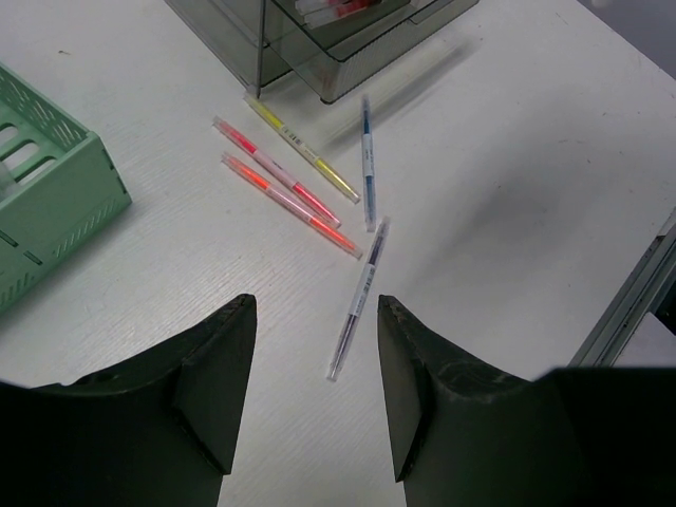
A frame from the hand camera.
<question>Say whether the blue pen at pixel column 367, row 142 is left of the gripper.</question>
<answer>no</answer>
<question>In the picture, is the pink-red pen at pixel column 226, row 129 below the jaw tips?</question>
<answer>No.</answer>
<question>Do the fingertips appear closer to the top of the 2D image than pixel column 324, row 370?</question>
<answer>Yes.</answer>
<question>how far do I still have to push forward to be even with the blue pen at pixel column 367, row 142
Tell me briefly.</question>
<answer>About 10.5 in, forward only.</answer>
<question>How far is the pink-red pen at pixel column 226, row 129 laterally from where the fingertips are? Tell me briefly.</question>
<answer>It's 3.7 in left.</answer>
